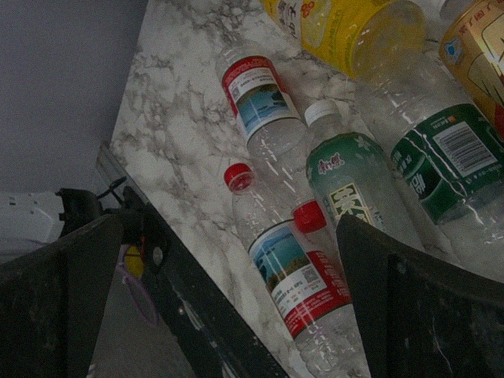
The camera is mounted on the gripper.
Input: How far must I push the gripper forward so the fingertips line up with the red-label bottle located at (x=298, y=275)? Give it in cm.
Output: 5.3
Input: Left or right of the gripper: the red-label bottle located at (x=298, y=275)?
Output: right
